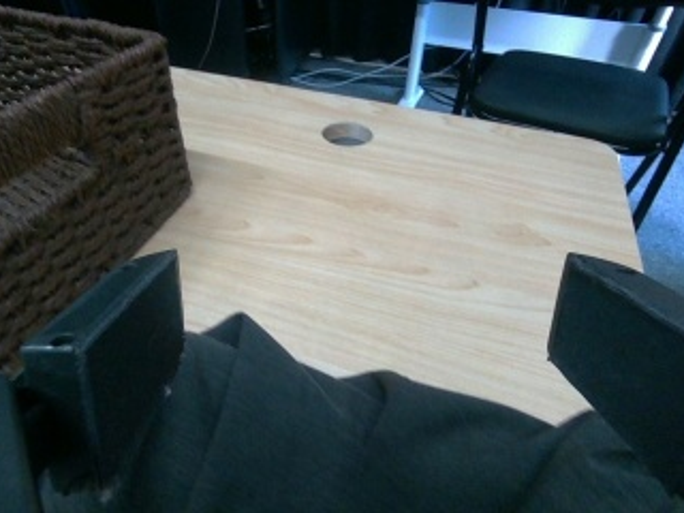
camera-to-cloth at 381,439 distance (centimeters)	18
camera proximity the surface at 426,469 vs the surface at 424,197	surface at 426,469
the surface at 524,304 distance from viewpoint (centimeters)	30
depth at the surface at 381,223 (centimeters)	35
the surface at 616,413 depth (centimeters)	8
the surface at 251,289 camera range (centimeters)	30
the surface at 657,210 range from camera (centimeters)	144
point-to-point distance the surface at 657,210–the cloth at 381,439 (centimeters)	158
